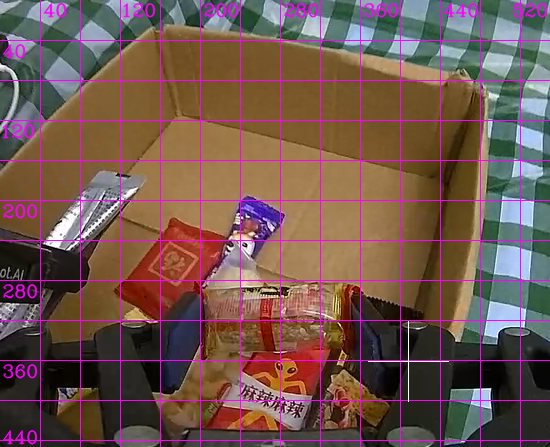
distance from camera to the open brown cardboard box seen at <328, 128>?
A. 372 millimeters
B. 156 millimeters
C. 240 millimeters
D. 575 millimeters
A
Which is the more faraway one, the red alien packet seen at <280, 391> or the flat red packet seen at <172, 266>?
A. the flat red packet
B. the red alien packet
A
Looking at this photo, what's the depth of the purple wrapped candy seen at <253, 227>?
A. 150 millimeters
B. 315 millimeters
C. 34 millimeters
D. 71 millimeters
B
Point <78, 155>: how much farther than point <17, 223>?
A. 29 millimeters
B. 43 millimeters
B
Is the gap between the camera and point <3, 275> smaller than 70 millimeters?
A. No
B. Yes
A
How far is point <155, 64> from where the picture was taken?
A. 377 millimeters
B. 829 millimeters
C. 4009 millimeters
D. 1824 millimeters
A
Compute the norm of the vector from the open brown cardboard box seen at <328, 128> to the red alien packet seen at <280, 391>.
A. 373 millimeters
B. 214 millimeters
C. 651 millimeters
B
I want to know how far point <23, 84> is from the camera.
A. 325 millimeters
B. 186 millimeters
A
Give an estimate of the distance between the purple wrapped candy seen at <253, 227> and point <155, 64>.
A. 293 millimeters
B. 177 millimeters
B
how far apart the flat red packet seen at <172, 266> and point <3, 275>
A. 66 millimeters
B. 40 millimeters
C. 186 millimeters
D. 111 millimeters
C
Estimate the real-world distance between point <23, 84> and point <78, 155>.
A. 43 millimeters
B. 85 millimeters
B
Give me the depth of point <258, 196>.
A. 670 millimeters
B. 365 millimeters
B
